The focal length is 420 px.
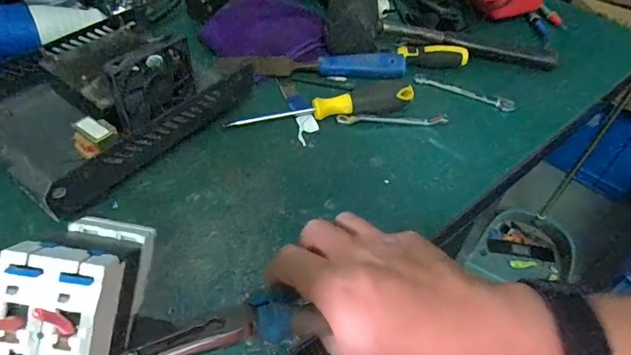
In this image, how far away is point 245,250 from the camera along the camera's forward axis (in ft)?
1.154

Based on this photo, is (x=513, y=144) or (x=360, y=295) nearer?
(x=360, y=295)

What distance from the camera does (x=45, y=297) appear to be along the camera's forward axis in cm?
15.2

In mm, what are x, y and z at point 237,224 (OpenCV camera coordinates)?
(-69, 42, 368)

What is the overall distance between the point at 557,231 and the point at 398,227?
1.173 m

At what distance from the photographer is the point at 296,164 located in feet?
1.377

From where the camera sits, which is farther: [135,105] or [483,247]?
[483,247]

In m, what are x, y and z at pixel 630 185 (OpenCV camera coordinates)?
(1.124, 0.029, 1.502)

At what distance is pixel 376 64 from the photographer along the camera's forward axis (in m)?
0.515

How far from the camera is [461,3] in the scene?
615mm

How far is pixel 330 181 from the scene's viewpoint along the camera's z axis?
0.406 m

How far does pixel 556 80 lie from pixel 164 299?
505 mm

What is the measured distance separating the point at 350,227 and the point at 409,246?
0.126 ft

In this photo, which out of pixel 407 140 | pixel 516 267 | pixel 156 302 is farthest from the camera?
pixel 516 267

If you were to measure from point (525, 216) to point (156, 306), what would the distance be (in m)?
1.328

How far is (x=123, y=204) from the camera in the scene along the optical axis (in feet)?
1.236

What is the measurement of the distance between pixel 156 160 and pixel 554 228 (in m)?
1.296

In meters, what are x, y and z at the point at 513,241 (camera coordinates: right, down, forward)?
(0.639, 0.206, 1.358)

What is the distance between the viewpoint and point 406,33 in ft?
1.760

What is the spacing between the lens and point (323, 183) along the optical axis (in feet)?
1.323

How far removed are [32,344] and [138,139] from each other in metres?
0.267

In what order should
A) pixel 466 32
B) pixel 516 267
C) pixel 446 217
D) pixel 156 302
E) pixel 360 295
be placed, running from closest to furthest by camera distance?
1. pixel 360 295
2. pixel 156 302
3. pixel 446 217
4. pixel 466 32
5. pixel 516 267

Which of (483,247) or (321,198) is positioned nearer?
(321,198)
